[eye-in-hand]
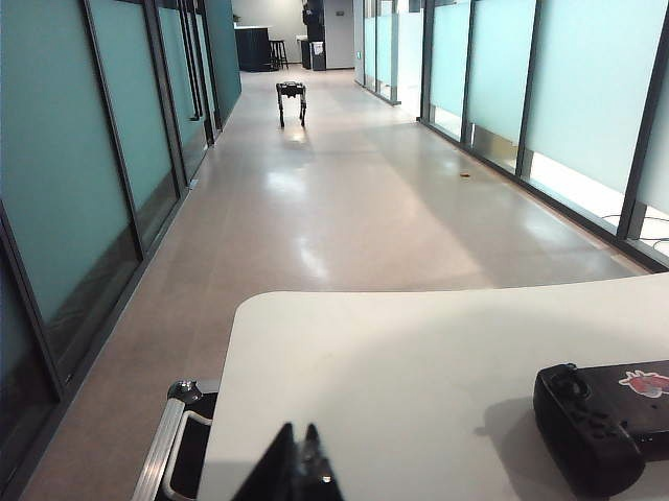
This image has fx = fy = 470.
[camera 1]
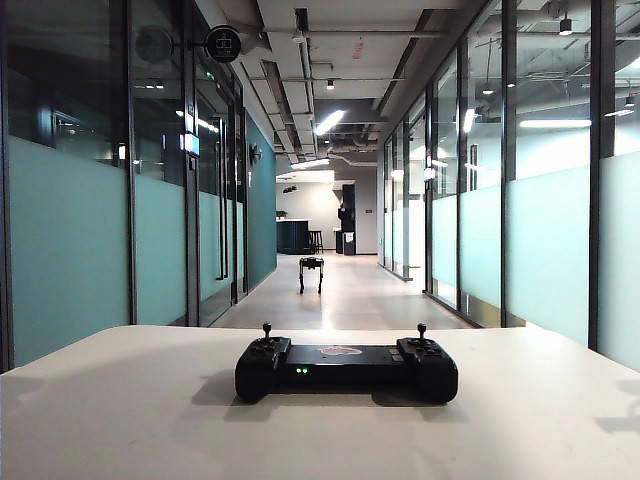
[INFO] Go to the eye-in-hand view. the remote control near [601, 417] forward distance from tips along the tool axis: 19 centimeters
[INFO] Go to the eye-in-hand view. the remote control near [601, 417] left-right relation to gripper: right
